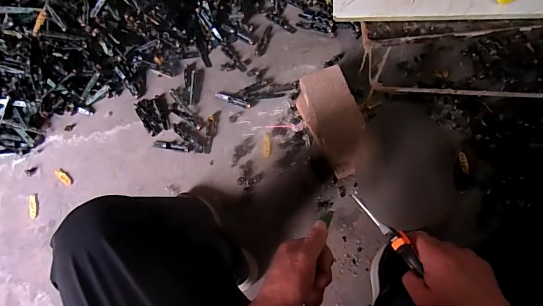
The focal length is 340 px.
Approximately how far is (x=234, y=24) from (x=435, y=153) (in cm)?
60.7

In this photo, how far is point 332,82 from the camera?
2.556 feet

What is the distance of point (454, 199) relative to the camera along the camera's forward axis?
761mm

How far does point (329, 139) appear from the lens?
0.753 meters

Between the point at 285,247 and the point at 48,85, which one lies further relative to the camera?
the point at 48,85

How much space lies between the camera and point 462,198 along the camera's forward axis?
756mm

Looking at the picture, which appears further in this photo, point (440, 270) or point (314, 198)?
point (314, 198)

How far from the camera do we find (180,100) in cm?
88.5

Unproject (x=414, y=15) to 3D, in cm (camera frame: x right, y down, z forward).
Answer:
(17.6, -17.0, 42.1)

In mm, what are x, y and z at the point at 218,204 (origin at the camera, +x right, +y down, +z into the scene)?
(-125, 121, 809)

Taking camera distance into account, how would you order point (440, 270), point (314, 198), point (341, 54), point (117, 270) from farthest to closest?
point (341, 54) > point (314, 198) > point (440, 270) > point (117, 270)

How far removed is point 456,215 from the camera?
75.1cm

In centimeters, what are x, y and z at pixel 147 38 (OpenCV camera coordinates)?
(-32.9, -30.5, 89.4)

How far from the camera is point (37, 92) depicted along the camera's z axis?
0.832 metres

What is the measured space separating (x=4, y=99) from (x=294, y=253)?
0.861m

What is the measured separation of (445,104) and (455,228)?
287 mm

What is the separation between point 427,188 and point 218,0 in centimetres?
71.0

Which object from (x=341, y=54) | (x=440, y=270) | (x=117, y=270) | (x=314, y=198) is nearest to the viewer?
(x=117, y=270)

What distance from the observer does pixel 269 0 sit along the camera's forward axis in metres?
0.936

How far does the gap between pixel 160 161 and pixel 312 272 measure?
0.582 meters

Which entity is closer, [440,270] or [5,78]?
[440,270]

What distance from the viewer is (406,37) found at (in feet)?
1.397

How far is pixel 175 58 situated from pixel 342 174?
1.758ft
